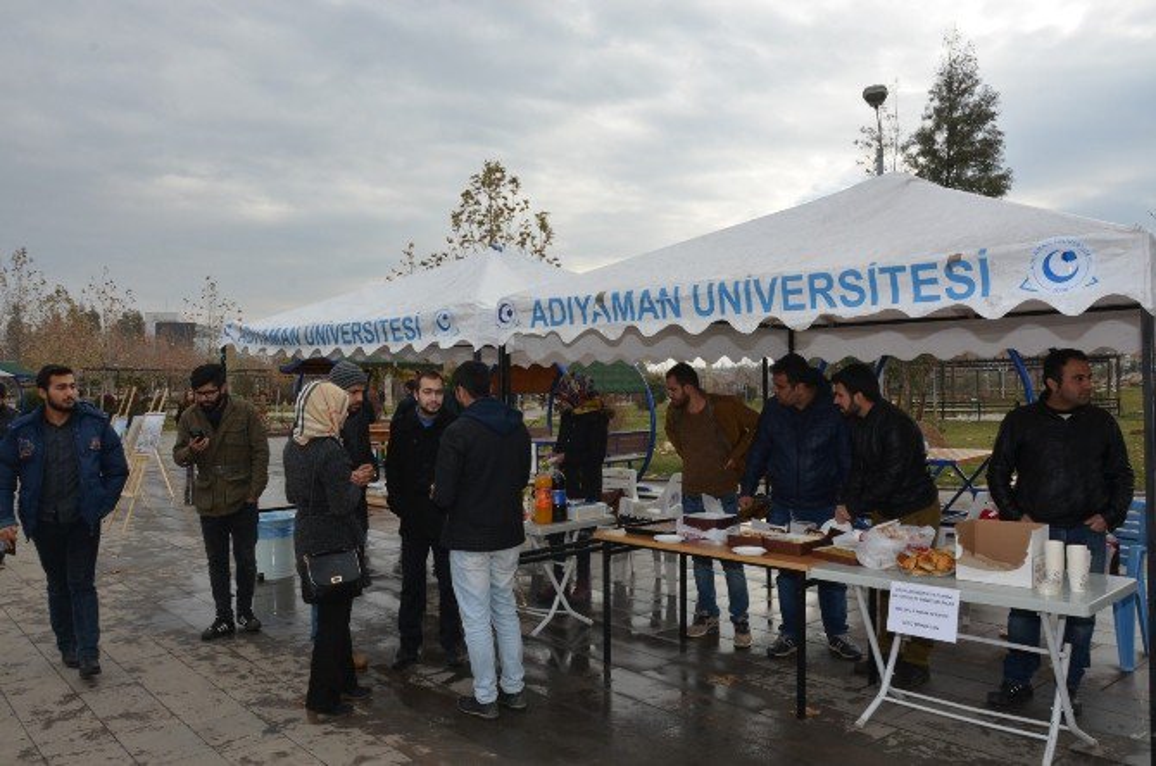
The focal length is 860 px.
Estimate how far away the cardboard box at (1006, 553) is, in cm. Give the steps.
Edges: (953, 552), (1044, 552)
Real span: about 38.0 cm
Span in the image = 1044 - 953 = 91 px
Distance from the camera = focal length * real span / span in the image = 860 * 38.0 / 91 = 359.1 cm
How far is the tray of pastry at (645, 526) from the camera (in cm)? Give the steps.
Edges: (619, 526), (676, 526)
Real span: about 33.7 cm
Span in the image = 676 - 619 = 57 px
Distance from the camera = focal length * real span / span in the image = 860 * 33.7 / 57 = 508.5 cm
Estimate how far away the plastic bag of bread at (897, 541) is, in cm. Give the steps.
Edges: (855, 553), (935, 534)
Real span: about 38.0 cm
Span in the image = sqrt((935 - 855)^2 + (553 - 534)^2) = 82 px
Distance from the camera = focal length * real span / span in the image = 860 * 38.0 / 82 = 398.5 cm
